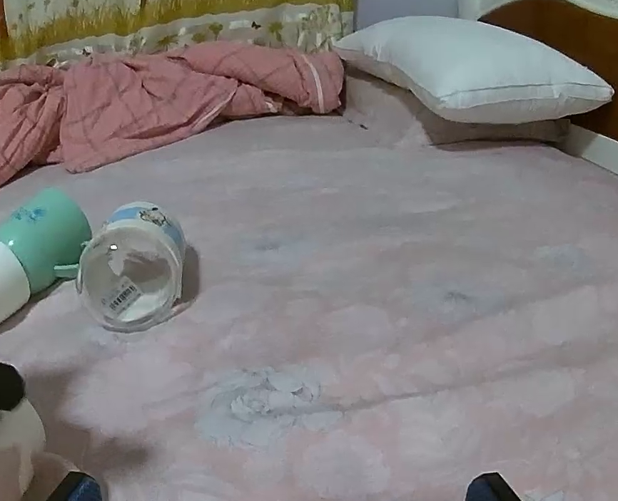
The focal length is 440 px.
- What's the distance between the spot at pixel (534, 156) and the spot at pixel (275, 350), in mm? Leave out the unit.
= 721
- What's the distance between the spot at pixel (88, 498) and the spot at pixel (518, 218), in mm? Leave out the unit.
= 516
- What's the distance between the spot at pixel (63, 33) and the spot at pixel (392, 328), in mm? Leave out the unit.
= 1334
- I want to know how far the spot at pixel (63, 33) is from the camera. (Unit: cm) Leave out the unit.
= 107.1
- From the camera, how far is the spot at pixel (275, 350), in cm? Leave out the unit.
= 27.3
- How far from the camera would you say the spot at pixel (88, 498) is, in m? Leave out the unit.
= 0.085
